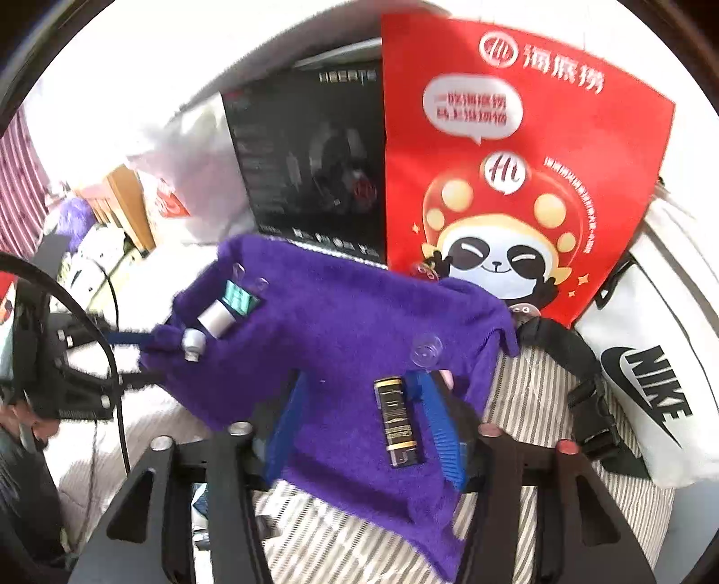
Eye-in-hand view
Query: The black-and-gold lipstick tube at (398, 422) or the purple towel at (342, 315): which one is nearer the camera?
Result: That's the black-and-gold lipstick tube.
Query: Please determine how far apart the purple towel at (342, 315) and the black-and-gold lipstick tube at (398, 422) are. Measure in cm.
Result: approx 12.7 cm
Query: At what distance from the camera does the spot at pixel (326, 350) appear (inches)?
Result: The camera is 10.3 in from the spot at pixel (326, 350).
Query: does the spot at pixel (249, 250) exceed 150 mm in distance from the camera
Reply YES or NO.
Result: YES
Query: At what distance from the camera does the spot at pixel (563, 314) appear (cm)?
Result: Somewhere near 23.8 cm.
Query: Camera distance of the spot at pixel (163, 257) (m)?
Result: The camera is 0.398 m from the spot at pixel (163, 257).
